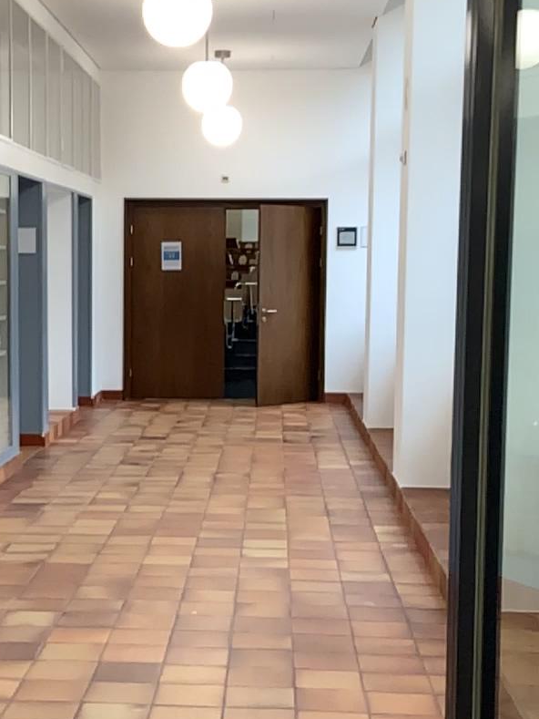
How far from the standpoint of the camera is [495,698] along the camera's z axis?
4449 millimetres

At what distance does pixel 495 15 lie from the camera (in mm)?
2869

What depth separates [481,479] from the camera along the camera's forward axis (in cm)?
290

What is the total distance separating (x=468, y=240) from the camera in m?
2.86

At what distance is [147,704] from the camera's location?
15.9 feet
